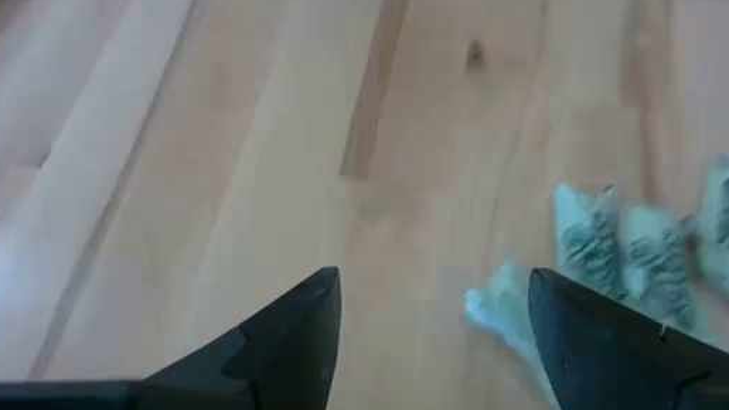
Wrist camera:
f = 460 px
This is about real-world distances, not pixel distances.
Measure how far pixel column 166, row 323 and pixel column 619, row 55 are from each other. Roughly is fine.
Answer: 0.21 meters.
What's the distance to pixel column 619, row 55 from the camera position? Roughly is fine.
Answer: 0.19 meters.
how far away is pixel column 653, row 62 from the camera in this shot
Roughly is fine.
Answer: 0.18 meters.
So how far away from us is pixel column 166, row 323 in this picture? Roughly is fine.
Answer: 0.17 meters.
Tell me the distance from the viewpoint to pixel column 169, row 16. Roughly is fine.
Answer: 0.24 meters.
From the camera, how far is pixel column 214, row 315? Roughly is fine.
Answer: 0.17 meters.
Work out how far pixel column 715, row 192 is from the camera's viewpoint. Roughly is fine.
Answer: 0.15 meters.
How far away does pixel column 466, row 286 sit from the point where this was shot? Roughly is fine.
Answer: 0.16 meters.
